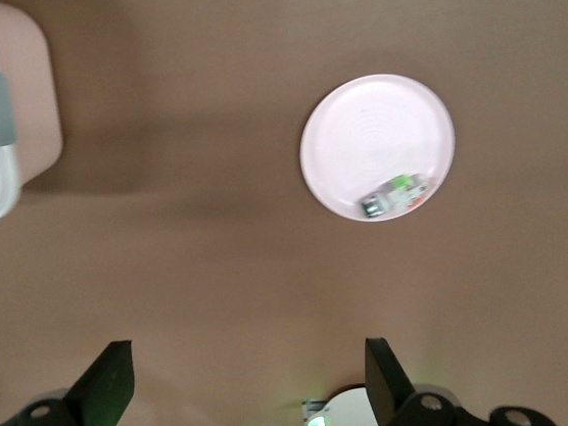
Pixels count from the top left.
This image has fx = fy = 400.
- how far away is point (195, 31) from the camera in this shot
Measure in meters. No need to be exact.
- 0.46 meters, roughly.
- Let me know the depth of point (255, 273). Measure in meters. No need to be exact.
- Roughly 0.58 meters from the viewpoint.
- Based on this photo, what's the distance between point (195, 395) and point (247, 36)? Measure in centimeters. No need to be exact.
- The distance is about 57 centimeters.
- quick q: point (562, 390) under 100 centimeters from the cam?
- Yes
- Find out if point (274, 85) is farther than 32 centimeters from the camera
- Yes
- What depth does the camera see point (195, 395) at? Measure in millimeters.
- Around 674 millimeters.
